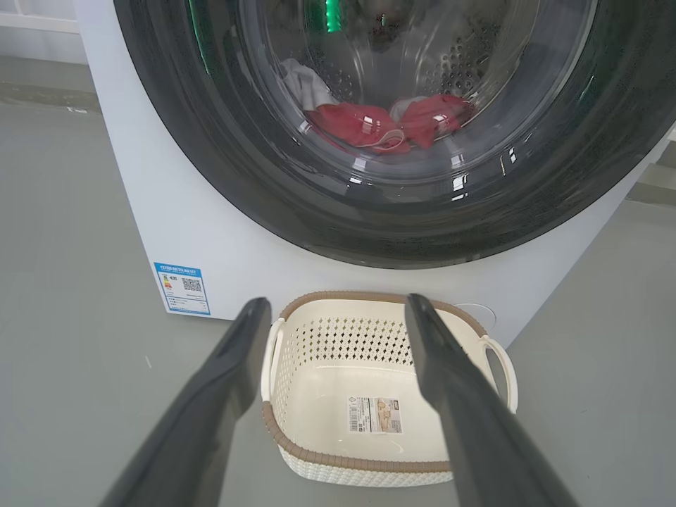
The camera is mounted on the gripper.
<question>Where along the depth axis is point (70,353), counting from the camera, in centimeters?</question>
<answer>49.5 cm</answer>
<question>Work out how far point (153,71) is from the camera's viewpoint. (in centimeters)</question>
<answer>29.1 cm</answer>
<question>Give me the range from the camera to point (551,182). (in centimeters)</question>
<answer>36.1 cm</answer>
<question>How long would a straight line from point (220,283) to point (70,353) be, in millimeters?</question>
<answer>240 mm</answer>
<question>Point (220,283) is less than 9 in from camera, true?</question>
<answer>no</answer>
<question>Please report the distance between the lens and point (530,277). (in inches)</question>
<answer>17.9 in</answer>
